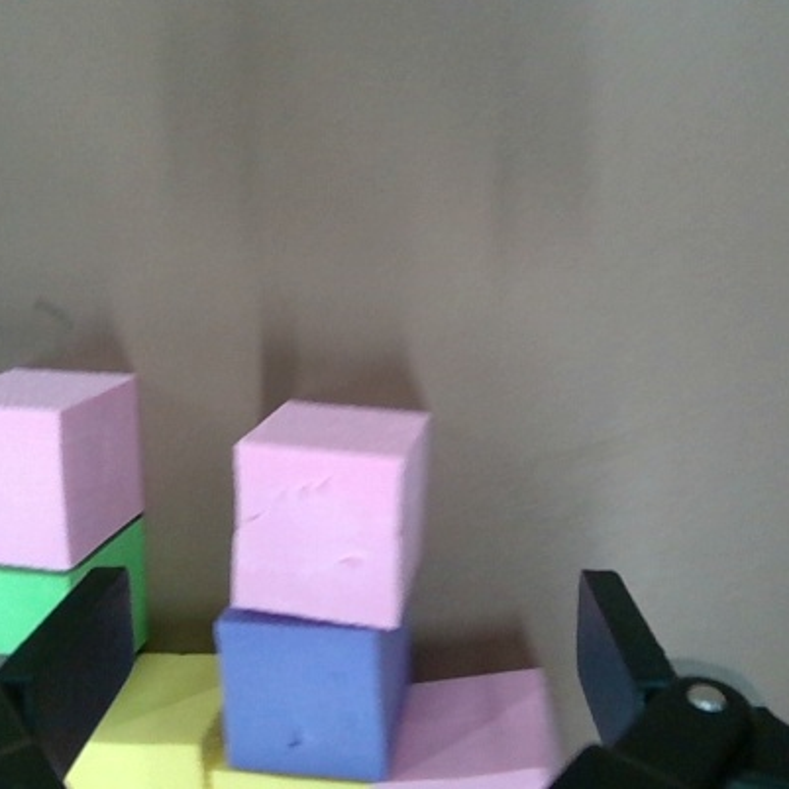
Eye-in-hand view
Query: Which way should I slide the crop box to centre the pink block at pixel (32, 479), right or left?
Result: left
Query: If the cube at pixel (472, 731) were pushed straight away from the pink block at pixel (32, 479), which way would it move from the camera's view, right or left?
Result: right
